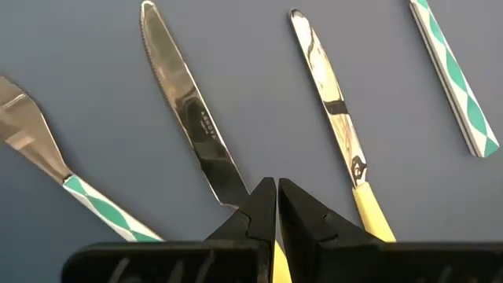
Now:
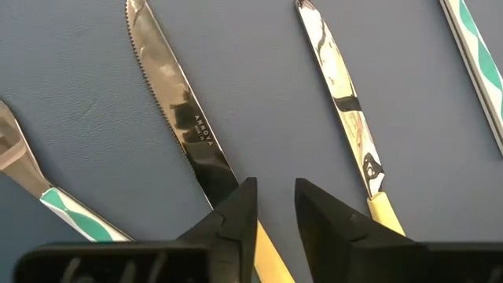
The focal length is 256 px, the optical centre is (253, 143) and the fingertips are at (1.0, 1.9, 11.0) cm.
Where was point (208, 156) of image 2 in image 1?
[212, 152]
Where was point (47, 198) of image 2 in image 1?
[69, 184]
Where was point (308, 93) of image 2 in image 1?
[300, 95]
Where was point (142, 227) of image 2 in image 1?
[151, 212]
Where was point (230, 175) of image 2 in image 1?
[231, 167]
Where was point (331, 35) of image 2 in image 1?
[319, 42]
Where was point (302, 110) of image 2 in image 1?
[295, 111]
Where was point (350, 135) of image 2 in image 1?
[340, 138]
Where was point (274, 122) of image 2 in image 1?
[270, 120]
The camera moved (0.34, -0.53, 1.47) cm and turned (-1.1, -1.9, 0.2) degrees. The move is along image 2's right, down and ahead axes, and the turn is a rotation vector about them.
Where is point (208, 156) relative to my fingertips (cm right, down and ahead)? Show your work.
Match in image 1: (212, 152)
Lens distortion: small
With the camera's turn undone = (212, 152) rotated by (1.1, 1.9, -0.2) degrees = (221, 147)
Parallax in x = 221 - 208 = 13 px
Pixels from centre = 221 - 253 = -32 px
Depth = (focal length * move right - pixels from centre * move ahead) / parallax = (256 * 0.34 - (-32) * 1.47) / 13 = (87.04 - (-47.04)) / 13 = 134.08 / 13 = 10.3 cm
Right of the camera = (x - centre x) * depth / focal length = (208 - 253) * 10.3 / 256 = -1.8 cm
Down from the camera = (y - centre y) * depth / focal length = (156 - 143) * 10.3 / 256 = 0.5 cm
Offset = (right, down, depth) - fingertips = (-1.8, 0.5, 10.3) - (1.0, 1.9, 11.0) = (-2.8, -1.4, -0.7) cm
Between the fingers? maybe
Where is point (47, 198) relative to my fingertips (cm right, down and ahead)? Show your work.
Match in image 1: (69, 184)
Lens distortion: small
With the camera's turn undone = (69, 184) rotated by (1.1, 1.9, -0.2) degrees = (82, 179)
Parallax in x = 82 - 47 = 35 px
Pixels from centre = 82 - 253 = -171 px
Depth = (focal length * move right - pixels from centre * move ahead) / parallax = (256 * 0.34 - (-171) * 1.47) / 35 = (87.04 - (-251.37)) / 35 = 338.41 / 35 = 9.7 cm
Right of the camera = (x - centre x) * depth / focal length = (47 - 253) * 9.7 / 256 = -7.8 cm
Down from the camera = (y - centre y) * depth / focal length = (198 - 143) * 9.7 / 256 = 2.1 cm
Offset = (right, down, depth) - fingertips = (-7.8, 2.1, 9.7) - (1.0, 1.9, 11.0) = (-8.8, 0.2, -1.3) cm
Between the fingers? no
